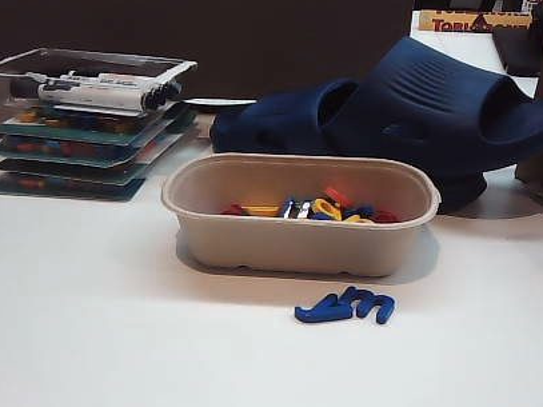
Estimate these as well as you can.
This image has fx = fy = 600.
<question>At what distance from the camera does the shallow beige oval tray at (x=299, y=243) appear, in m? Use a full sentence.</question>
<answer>The distance from the camera to the shallow beige oval tray at (x=299, y=243) is 0.397 metres.</answer>
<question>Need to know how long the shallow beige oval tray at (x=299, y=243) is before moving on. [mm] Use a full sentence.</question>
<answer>At full length, the shallow beige oval tray at (x=299, y=243) measures close to 172 millimetres.</answer>
